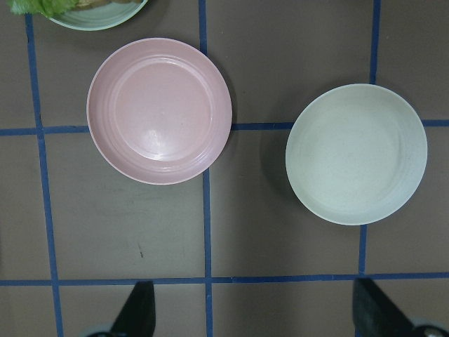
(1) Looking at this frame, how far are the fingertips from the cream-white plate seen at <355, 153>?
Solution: about 14.8 inches
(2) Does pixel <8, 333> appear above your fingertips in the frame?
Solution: nope
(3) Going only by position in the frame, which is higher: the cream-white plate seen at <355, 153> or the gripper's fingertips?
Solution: the cream-white plate seen at <355, 153>
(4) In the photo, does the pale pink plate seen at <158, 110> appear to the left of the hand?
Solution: yep
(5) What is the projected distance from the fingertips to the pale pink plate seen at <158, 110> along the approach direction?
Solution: about 12.8 inches
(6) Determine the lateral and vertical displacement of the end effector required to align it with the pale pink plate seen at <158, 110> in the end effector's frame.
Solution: left: 4.4 inches, up: 4.2 inches
